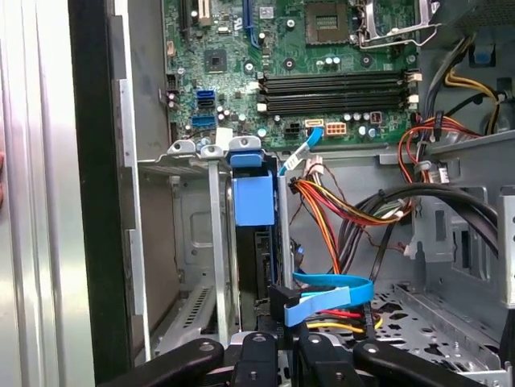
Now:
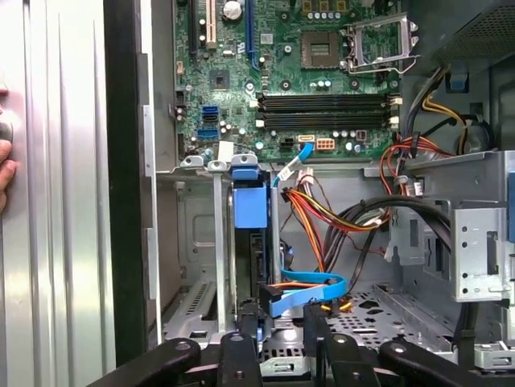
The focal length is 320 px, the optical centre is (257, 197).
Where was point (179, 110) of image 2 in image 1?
[171, 96]
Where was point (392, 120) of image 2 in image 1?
[411, 99]
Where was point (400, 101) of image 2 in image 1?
[419, 78]
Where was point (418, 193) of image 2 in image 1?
[443, 180]
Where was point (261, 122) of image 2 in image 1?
[263, 106]
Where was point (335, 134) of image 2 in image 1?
[347, 117]
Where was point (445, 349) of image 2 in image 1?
[493, 365]
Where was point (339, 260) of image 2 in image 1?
[355, 258]
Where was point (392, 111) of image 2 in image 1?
[410, 89]
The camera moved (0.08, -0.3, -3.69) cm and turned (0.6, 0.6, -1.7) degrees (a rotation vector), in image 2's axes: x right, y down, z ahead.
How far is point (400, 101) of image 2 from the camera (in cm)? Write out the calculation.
Match in image 1: (419, 78)
Lens distortion: small
With the camera's turn undone = (419, 78) rotated by (-0.6, -0.6, 1.7) degrees = (418, 87)
Disparity in x = 418 − 400 = 18 px
Pixels from centre = 418 − 257 = 161 px
Depth = (focal length × move right − pixels from centre × move ahead) / disparity = (320 × 0.08 − 161 × (-3.69)) / 18 = (25.6 − (-594.09)) / 18 = 619.69 / 18 = 34.4 cm
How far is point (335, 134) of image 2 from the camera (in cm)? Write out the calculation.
Match in image 1: (347, 117)
Lens distortion: small
With the camera's turn undone = (347, 117) rotated by (-0.6, -0.6, 1.7) degrees = (345, 123)
Disparity in y = 123 − 134 = -11 px
Pixels from centre = 123 − 197 = -74 px
Depth = (focal length × move down − pixels from centre × move ahead) / disparity = (320 × (-0.3) − (-74) × (-3.69)) / (-11) = (-96 − 273.06) / (-11) = -369.06 / (-11) = 33.6 cm
